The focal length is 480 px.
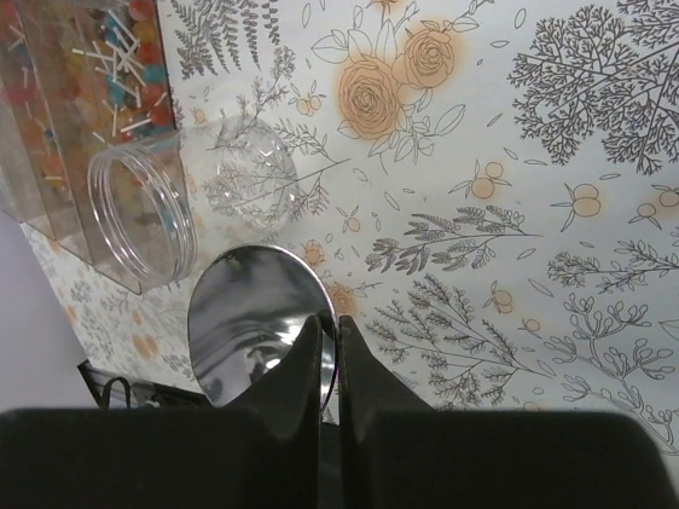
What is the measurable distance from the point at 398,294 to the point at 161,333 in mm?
367

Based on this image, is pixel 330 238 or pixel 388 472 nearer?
pixel 388 472

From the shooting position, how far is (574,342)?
23.4cm

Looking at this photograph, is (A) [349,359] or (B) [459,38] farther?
(B) [459,38]

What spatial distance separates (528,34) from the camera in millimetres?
194

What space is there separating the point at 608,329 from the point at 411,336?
11.6 centimetres

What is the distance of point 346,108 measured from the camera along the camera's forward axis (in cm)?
26.6

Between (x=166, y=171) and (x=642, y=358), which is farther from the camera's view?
(x=166, y=171)

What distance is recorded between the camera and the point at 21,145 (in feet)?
1.610

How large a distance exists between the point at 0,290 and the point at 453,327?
2.603ft

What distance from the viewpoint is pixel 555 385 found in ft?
0.823

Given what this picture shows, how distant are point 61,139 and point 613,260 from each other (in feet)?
1.330

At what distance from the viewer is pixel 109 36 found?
339mm

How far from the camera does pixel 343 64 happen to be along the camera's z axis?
0.256 m

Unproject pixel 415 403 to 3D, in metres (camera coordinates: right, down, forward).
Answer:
(0.013, 0.026, 0.083)

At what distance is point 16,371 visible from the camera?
0.777 meters

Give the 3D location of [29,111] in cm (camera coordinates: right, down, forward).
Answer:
(-31.4, -14.5, 47.8)
